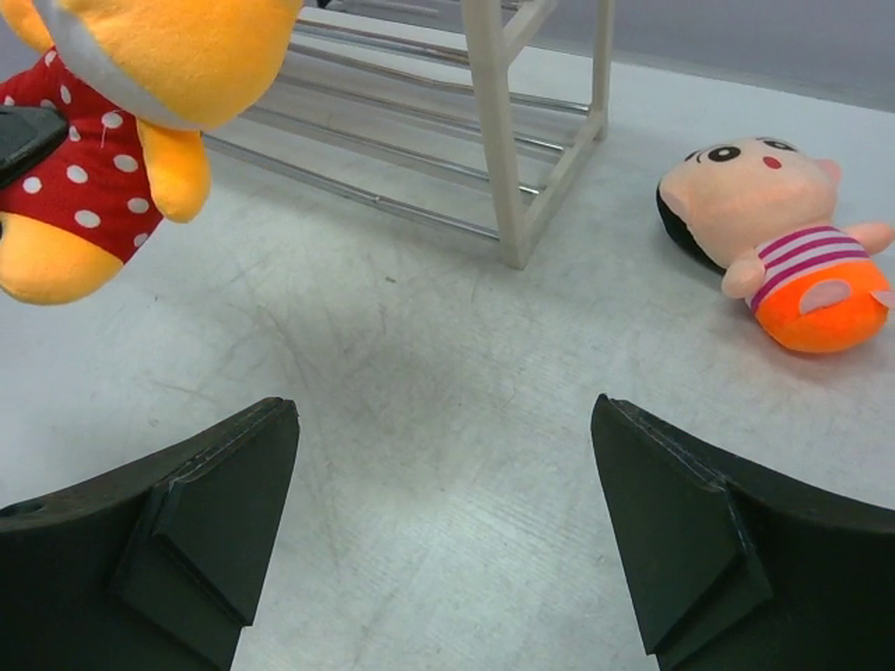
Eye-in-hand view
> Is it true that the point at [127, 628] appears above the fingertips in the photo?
no
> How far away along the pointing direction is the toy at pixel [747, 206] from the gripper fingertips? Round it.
22 centimetres
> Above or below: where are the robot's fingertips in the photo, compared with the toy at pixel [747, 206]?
below
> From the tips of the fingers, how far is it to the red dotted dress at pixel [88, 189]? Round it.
18 centimetres
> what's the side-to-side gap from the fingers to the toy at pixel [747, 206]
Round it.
right by 21 centimetres
